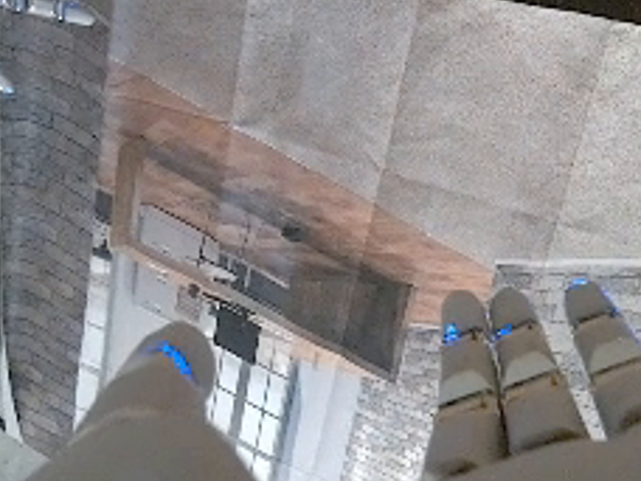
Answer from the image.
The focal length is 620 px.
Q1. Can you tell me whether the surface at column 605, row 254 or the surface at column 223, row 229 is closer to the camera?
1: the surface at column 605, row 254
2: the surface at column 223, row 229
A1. 1

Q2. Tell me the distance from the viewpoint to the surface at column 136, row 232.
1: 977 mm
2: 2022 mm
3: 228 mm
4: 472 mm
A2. 1

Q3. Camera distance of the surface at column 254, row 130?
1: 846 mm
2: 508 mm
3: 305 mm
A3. 1

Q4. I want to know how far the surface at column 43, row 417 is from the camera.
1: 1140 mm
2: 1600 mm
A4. 1

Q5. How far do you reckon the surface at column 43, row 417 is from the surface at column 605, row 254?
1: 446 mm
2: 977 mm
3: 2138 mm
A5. 2

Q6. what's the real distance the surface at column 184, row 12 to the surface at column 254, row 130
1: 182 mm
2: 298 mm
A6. 1

